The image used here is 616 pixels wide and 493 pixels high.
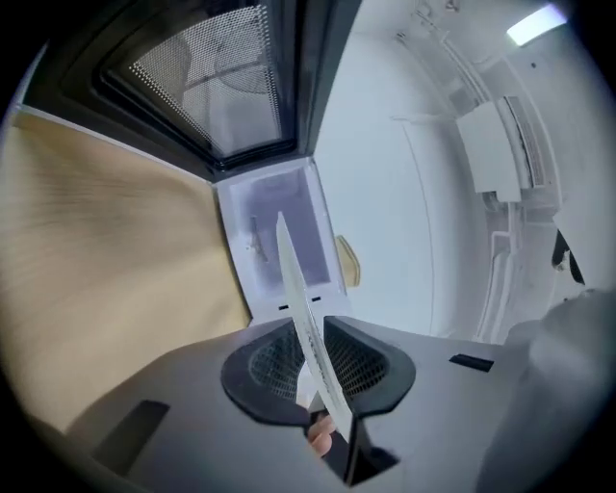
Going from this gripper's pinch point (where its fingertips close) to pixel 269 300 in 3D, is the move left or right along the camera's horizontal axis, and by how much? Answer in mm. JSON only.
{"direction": "left", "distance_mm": 111}

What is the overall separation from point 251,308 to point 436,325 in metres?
2.138

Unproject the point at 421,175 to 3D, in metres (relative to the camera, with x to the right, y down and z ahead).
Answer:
(1.046, -0.664, 1.114)

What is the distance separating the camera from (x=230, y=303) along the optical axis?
10.70 inches

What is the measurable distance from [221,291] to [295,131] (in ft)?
1.067

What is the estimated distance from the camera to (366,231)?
3.578ft

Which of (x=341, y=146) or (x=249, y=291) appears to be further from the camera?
(x=341, y=146)

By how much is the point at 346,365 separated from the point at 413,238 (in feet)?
4.639

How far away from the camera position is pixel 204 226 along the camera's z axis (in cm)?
25.5

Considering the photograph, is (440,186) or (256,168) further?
(440,186)

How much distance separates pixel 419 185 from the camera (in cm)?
111.9

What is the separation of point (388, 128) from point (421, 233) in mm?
1027

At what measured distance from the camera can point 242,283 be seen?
32.8cm

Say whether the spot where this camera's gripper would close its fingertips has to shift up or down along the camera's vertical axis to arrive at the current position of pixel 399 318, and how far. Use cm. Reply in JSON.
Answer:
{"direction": "down", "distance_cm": 67.2}

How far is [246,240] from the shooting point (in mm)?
361

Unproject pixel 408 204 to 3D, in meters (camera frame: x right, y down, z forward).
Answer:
(0.858, -0.359, 1.119)

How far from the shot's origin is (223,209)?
1.027 ft

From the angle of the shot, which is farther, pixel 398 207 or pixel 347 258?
pixel 398 207

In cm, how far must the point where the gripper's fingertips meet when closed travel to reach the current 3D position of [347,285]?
30.4

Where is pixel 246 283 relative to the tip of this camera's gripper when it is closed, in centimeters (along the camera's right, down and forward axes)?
(-16.3, 3.9, 21.9)

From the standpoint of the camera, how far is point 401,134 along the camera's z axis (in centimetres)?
105.6

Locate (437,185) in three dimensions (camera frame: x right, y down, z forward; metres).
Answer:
(1.292, -0.615, 1.149)

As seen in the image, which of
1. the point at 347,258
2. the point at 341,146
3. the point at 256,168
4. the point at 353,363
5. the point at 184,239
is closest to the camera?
the point at 353,363

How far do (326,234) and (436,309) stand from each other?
187.8 cm

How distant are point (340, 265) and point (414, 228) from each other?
1.198m

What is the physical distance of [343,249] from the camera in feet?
1.329

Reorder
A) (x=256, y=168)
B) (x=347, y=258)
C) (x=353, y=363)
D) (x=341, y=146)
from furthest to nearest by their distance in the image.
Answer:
(x=341, y=146) > (x=347, y=258) > (x=256, y=168) > (x=353, y=363)
